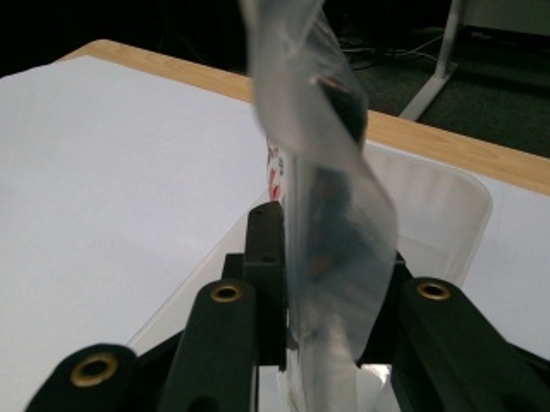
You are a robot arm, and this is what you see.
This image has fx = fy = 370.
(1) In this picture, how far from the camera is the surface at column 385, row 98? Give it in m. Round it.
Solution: About 1.57 m from the camera.
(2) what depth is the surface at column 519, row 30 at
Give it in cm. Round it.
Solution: Depth: 135 cm.
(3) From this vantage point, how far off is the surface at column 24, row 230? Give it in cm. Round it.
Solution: Estimated at 35 cm.
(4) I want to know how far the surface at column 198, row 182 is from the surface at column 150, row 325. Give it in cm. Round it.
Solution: Roughly 15 cm.
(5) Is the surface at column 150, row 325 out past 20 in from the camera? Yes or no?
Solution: No.
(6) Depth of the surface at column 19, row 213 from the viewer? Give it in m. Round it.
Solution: It's about 0.37 m away.
